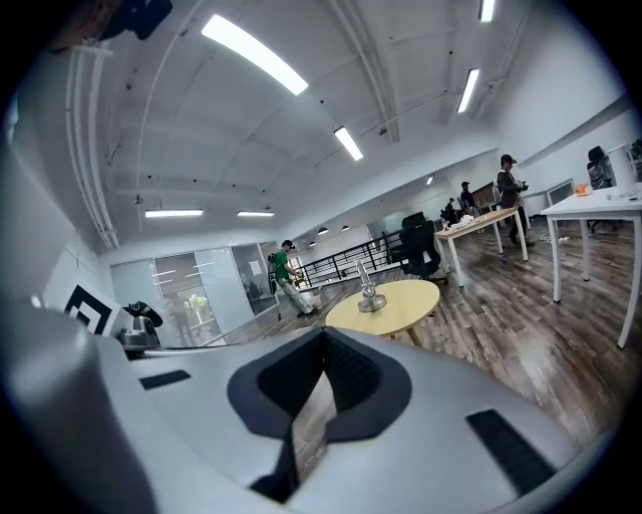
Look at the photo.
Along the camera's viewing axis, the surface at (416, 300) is 60 cm out.
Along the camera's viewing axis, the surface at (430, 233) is 175 cm out.
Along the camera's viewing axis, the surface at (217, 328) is 331 cm out.
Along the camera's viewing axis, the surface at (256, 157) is 310 cm out.
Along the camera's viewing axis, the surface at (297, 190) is 523 cm out.
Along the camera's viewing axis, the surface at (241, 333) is 315 cm out.
